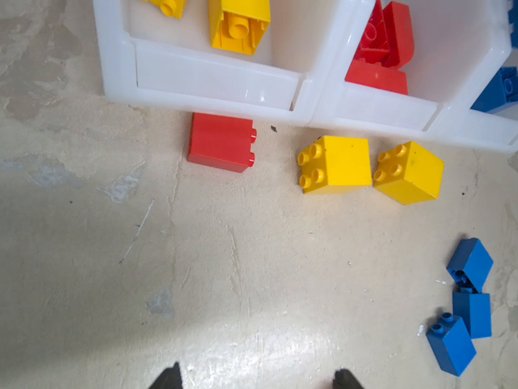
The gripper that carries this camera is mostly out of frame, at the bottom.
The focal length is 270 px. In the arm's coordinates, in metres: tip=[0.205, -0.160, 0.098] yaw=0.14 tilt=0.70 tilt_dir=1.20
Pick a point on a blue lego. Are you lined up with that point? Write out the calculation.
Blue lego: at (449, 338)
Going straight down, the gripper lands at: (212, 334)
Offset right in the image ≈ 0.202 m
Offset up in the image ≈ -0.017 m
Image right, in the arm's axes = (cos(yaw), sin(yaw)) = (cos(0.14), sin(0.14)) = (0.990, 0.140)
Image up, in the arm's axes = (-sin(yaw), cos(yaw)) = (-0.140, 0.990)
Move = offset right * image right + offset up * image up = 0.202 * (0.990, 0.140) + (-0.017) * (-0.140, 0.990) = (0.202, 0.011) m
New position = tip + move = (0.205, -0.160) + (0.202, 0.011) = (0.407, -0.149) m
Length of the move = sqrt(0.202^2 + 0.011^2) = 0.202 m
Lined up (within 0.02 m)? 0.202 >= 0.02, so no
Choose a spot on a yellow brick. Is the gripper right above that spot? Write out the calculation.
Yellow brick: at (409, 173)
Going straight down, the gripper lands at: (212, 334)
Offset right in the image ≈ 0.141 m
Offset up in the image ≈ 0.105 m
Image right, in the arm's axes = (cos(yaw), sin(yaw)) = (cos(0.14), sin(0.14)) = (0.990, 0.140)
Image up, in the arm's axes = (-sin(yaw), cos(yaw)) = (-0.140, 0.990)
Move = offset right * image right + offset up * image up = 0.141 * (0.990, 0.140) + 0.105 * (-0.140, 0.990) = (0.125, 0.124) m
New position = tip + move = (0.205, -0.160) + (0.125, 0.124) = (0.330, -0.036) m
Length of the move = sqrt(0.125^2 + 0.124^2) = 0.176 m
Lined up (within 0.02 m)? 0.176 >= 0.02, so no
